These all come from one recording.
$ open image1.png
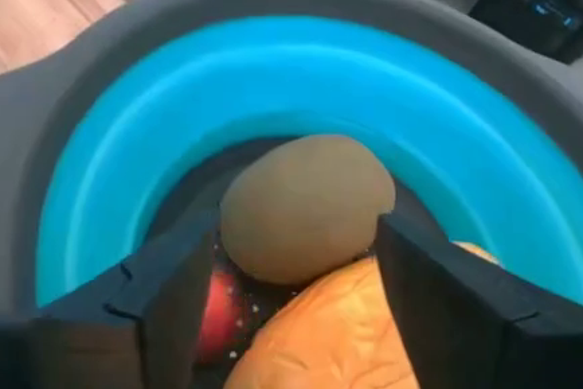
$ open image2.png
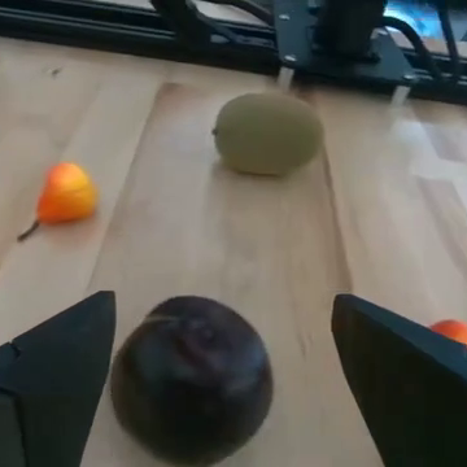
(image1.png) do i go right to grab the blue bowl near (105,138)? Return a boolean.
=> False
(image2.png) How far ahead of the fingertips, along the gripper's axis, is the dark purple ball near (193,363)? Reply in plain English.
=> That'd be 1.1 cm.
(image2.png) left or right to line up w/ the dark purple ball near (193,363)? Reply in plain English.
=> The dark purple ball near (193,363)? left.
